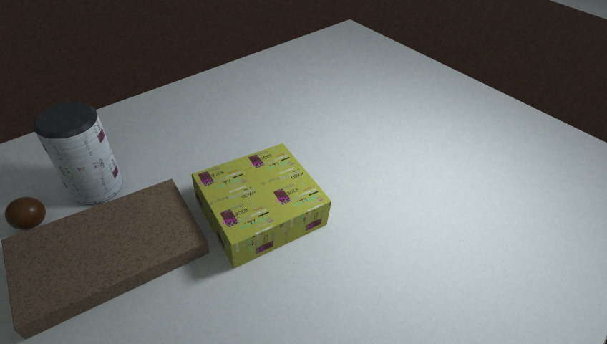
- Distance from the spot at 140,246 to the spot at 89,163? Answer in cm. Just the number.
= 12.0
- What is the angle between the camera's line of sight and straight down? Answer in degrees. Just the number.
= 45
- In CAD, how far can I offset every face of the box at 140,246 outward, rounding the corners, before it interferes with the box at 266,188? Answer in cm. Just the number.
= 1.6
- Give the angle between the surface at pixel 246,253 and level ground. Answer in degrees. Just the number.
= 90
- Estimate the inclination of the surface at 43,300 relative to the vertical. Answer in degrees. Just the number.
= 90
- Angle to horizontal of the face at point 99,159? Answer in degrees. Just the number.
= 90
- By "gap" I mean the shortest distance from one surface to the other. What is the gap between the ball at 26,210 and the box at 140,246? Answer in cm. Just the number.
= 1.3
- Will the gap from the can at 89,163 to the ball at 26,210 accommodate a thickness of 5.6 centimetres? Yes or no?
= no
